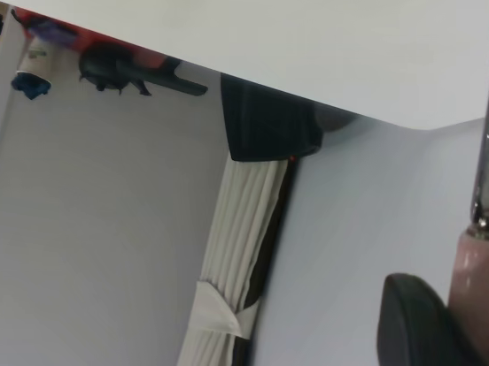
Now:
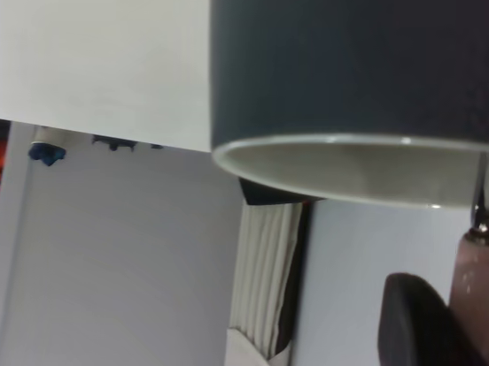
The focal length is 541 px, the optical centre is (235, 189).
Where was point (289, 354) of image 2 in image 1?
[257, 310]
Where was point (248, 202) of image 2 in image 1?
[233, 158]
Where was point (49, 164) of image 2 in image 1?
[31, 98]
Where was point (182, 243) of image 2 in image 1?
[160, 195]
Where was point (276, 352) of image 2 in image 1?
[245, 306]
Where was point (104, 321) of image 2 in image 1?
[72, 263]
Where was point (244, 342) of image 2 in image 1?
[214, 294]
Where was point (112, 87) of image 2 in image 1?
out of view
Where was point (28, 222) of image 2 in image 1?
[4, 153]
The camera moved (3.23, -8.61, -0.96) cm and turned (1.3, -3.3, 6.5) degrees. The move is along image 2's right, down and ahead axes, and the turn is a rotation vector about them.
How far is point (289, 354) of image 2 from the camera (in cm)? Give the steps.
Same point in image 1: (257, 310)
Lens distortion: small
With the camera's turn undone = (257, 310) rotated by (-1.3, 3.3, -6.5) degrees = (303, 318)
Parallax in y = 318 - 354 = -36 px
Pixels from centre = 318 - 189 = 129 px
Depth = (focal length · move down - pixels from centre · move ahead) / parallax = (541 · (-8.61) - 129 · (-0.96)) / (-36) = (-4658.01 - (-123.84)) / (-36) = -4534.17 / (-36) = 125.9 cm
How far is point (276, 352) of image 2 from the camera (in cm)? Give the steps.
Same point in image 1: (245, 306)
Lens distortion: small
With the camera's turn undone = (245, 306) rotated by (-1.3, 3.3, -6.5) degrees = (290, 316)
Parallax in y = 316 - 352 = -36 px
Pixels from centre = 316 - 189 = 127 px
Depth = (focal length · move down - pixels from centre · move ahead) / parallax = (541 · (-8.61) - 127 · (-0.96)) / (-36) = (-4658.01 - (-121.92)) / (-36) = -4536.09 / (-36) = 126.0 cm
